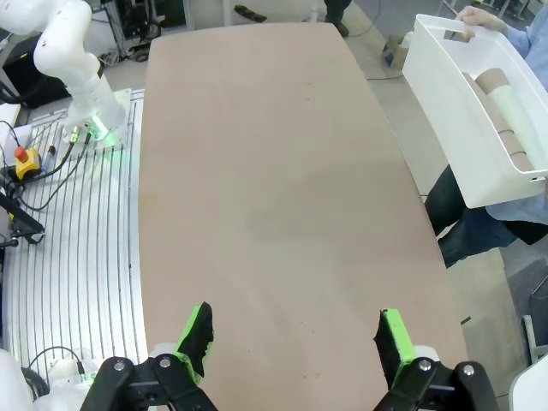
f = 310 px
[request] Camera-to-spot at (392,188) range? In m, please.
[reply] 0.631
[request] The spot at (231,142) and the spot at (280,343): which of them is farther from the lens?
[reply] spot at (231,142)
[request] If I'm looking through this camera, how far away is the spot at (327,284)? In m, please.
[reply] 0.543
[request] What is the depth value of the spot at (409,195)? In m, please.
[reply] 0.627
